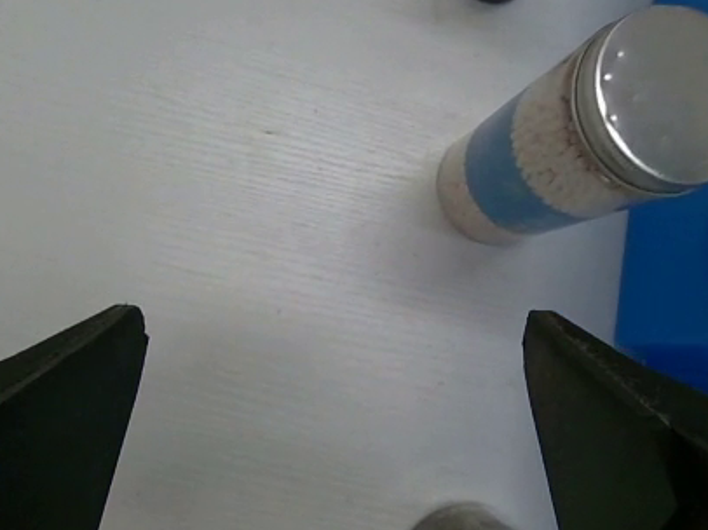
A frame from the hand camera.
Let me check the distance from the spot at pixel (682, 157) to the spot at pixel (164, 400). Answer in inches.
Around 9.1 in.
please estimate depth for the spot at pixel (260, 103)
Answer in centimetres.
Around 33.0 cm.
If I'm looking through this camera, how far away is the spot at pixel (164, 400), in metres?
Around 0.310 m.
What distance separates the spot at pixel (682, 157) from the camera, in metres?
Around 0.199 m.
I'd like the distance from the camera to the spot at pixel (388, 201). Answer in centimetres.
Around 33.7 cm.
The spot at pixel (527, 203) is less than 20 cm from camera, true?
No.
